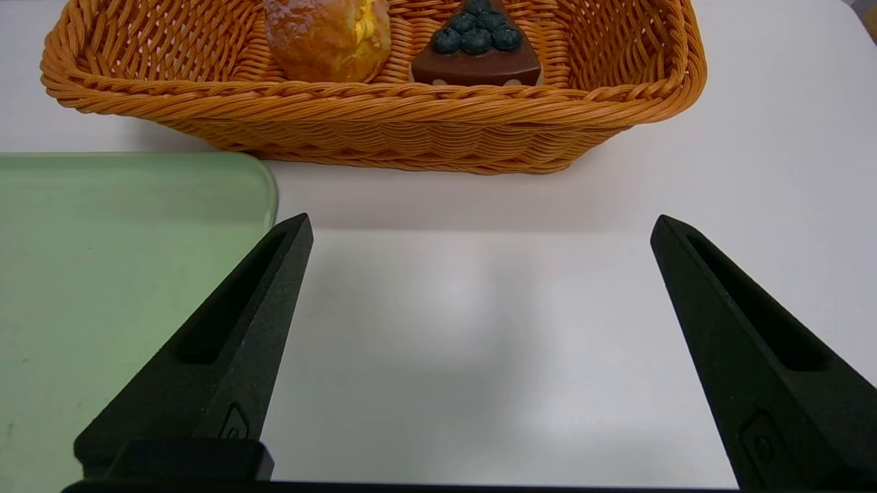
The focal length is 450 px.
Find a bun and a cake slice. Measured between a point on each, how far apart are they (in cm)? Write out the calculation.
Bun: pixel (329, 34), depth ≈ 24.6 cm
Cake slice: pixel (477, 57), depth ≈ 23.3 cm
Offset in the image plane ≈ 8.3 cm
Depth offset = 24.6 - 23.3 = 1.3 cm
Distance = sqrt(offset in the image plane^2 + depth offset^2) = sqrt(8.3^2 + 1.3^2) = 8.4 cm
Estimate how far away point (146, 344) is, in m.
0.225
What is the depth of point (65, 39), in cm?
20.3
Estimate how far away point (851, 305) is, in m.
0.236
